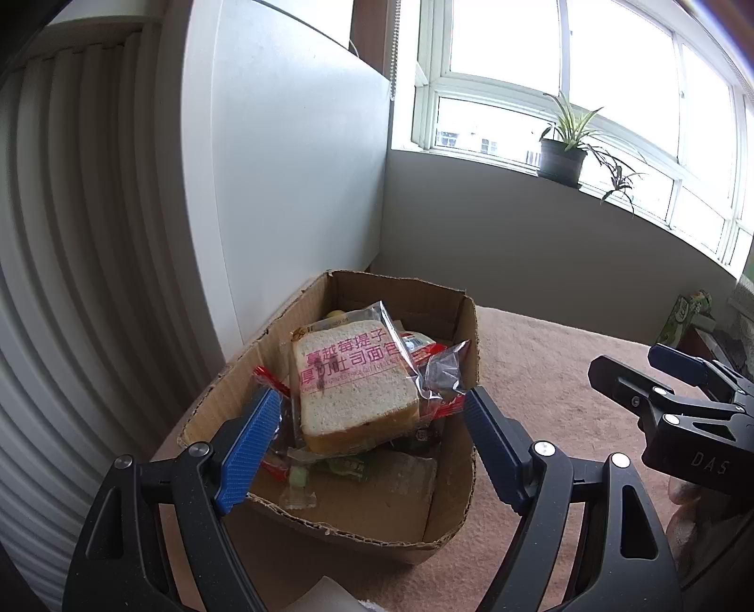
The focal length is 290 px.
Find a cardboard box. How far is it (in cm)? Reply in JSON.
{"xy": [349, 517], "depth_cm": 15.6}
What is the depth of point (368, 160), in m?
0.596
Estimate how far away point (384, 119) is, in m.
0.625
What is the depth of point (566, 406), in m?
0.245
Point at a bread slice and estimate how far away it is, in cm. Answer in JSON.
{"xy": [354, 415], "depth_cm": 17.3}
